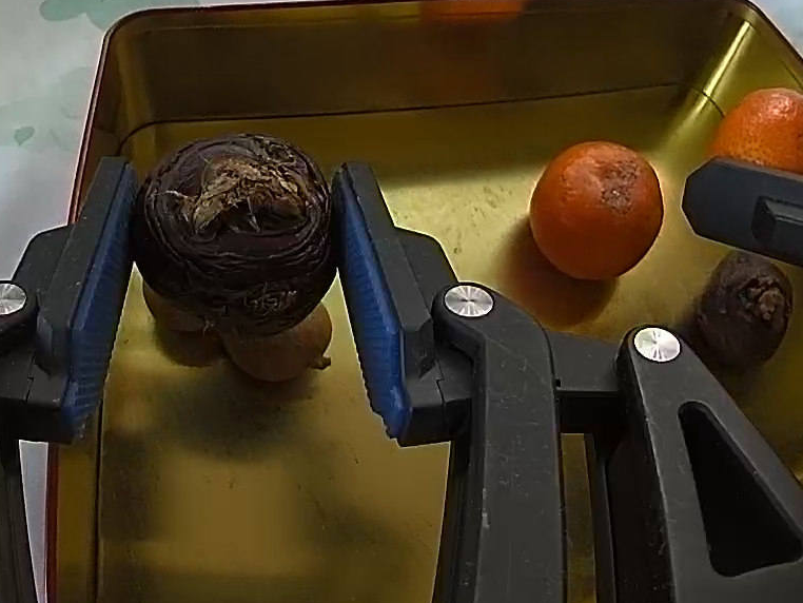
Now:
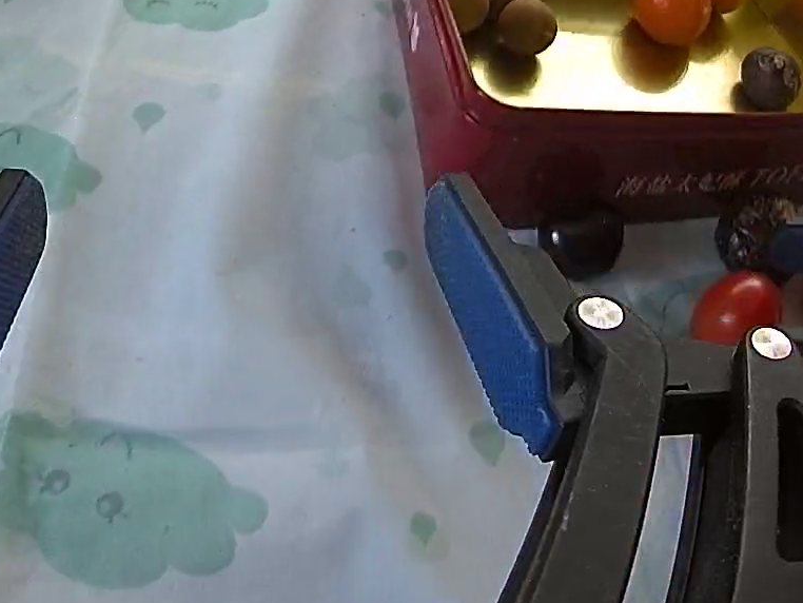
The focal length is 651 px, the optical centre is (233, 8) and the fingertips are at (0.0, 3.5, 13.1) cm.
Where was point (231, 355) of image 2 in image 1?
out of view
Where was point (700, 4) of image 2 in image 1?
[642, 222]
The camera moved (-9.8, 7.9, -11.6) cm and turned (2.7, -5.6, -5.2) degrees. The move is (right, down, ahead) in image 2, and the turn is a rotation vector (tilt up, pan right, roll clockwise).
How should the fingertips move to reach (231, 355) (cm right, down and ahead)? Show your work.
In image 1: out of view, so can't triangulate
Estimated depth: about 15.4 cm
Right of the camera: about -0.1 cm
Down from the camera: about 9.2 cm
From the fingertips = (right, down, depth) - fingertips = (-0.1, 9.2, 15.4) - (0.0, 3.5, 13.1) = (-0.1, 5.7, 2.3) cm
Would closing now pinch that exact spot? no
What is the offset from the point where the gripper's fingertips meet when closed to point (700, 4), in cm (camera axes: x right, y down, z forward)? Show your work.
In image 1: (642, 222)
Lens distortion: too large to triangulate
Estimated depth: about 24.9 cm
Right of the camera: about 22.0 cm
Down from the camera: about -0.2 cm
From the fingertips = (right, down, depth) - fingertips = (22.0, -0.2, 24.9) - (0.0, 3.5, 13.1) = (22.0, -3.7, 11.8) cm
Would closing now pinch that exact spot? no
